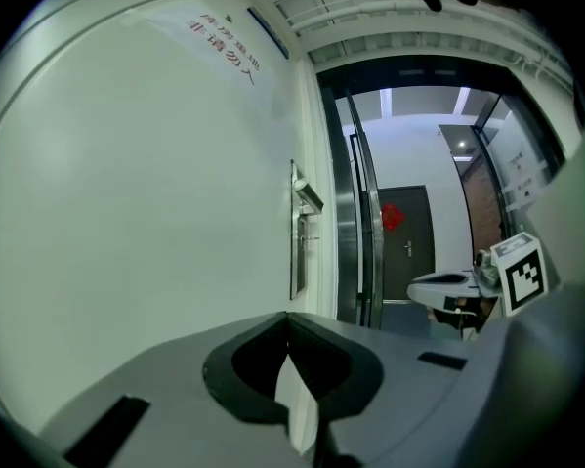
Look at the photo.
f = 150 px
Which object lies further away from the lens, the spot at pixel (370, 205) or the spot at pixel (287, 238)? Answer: Of the spot at pixel (370, 205) and the spot at pixel (287, 238), the one sitting further away is the spot at pixel (370, 205).
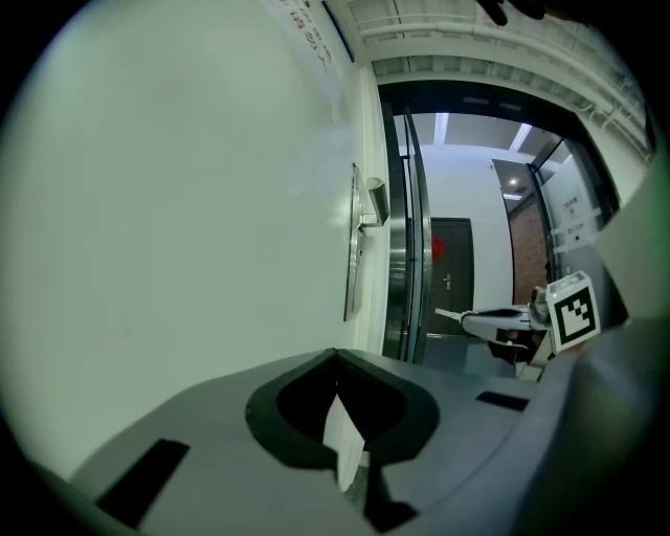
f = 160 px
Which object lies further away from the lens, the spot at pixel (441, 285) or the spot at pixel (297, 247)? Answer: Of the spot at pixel (441, 285) and the spot at pixel (297, 247), the one sitting further away is the spot at pixel (441, 285).
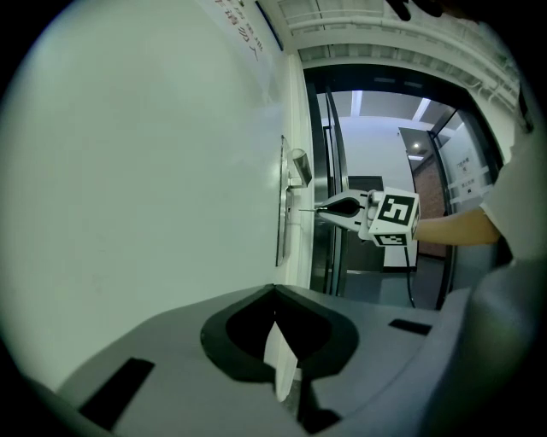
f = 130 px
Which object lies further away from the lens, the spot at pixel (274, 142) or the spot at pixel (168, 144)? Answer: Of the spot at pixel (274, 142) and the spot at pixel (168, 144), the one sitting further away is the spot at pixel (274, 142).
